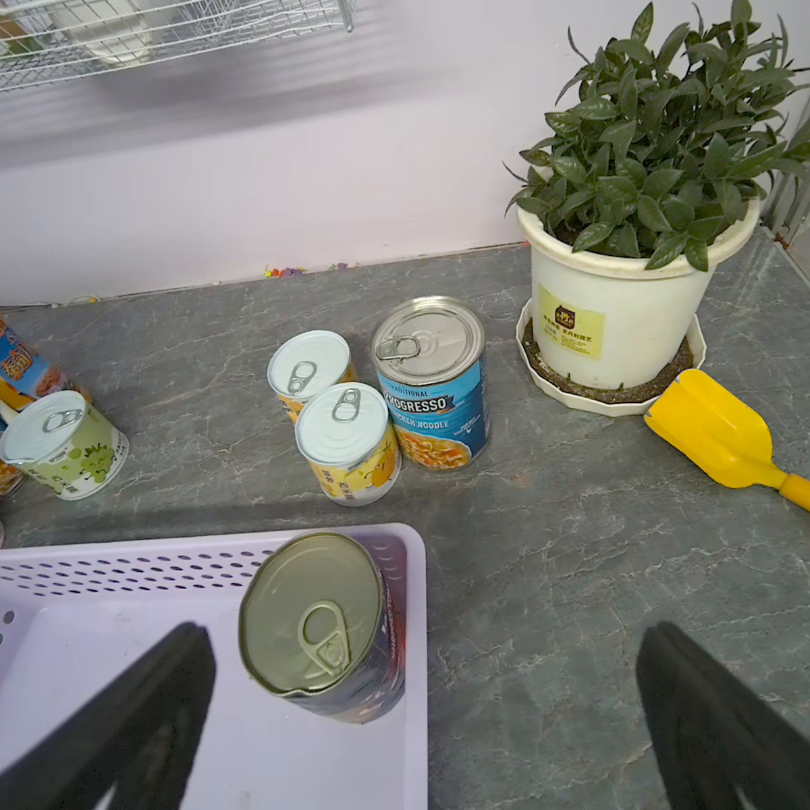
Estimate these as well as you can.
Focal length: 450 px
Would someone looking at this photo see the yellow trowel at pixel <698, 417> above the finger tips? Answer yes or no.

Yes.

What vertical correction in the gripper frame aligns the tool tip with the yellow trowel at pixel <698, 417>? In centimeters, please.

Go 9.1 centimeters down.

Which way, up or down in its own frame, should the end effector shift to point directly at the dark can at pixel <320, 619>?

It's down.

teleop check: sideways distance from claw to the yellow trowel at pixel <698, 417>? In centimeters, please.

Maybe 22.0 centimeters to the right.

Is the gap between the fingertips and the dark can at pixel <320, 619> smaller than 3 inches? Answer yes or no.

no

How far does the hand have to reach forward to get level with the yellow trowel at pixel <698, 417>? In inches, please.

Around 10.2 inches to go.

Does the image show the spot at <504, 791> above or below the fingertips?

In the image, the spot at <504, 791> is below the fingertips.

